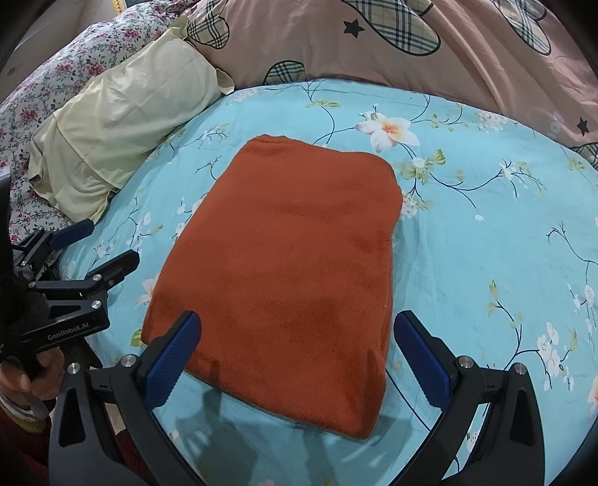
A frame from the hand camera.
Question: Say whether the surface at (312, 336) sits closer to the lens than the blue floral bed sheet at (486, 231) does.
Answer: Yes

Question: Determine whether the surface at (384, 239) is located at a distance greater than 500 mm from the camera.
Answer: No

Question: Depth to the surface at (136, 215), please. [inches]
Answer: 13.5 in

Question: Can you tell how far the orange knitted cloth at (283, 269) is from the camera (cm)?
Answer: 19.5 cm

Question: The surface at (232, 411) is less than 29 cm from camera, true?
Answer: Yes

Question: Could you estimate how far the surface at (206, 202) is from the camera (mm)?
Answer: 266 mm

